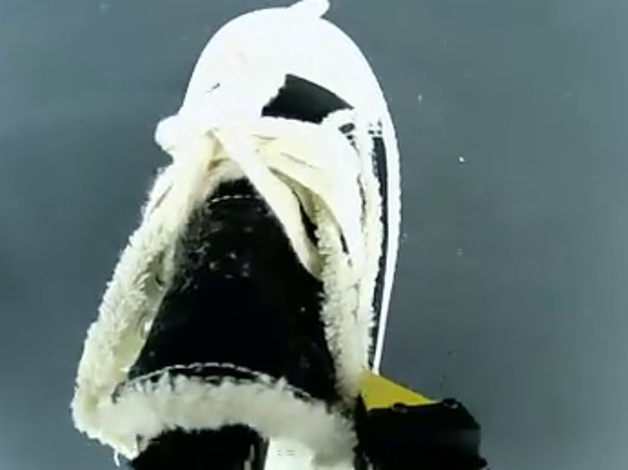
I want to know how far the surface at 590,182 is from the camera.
~19.3 cm.
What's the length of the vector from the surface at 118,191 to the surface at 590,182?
~28.0 cm.
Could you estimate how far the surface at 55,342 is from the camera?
~18.2 cm.
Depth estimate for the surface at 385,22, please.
~19.2 cm.
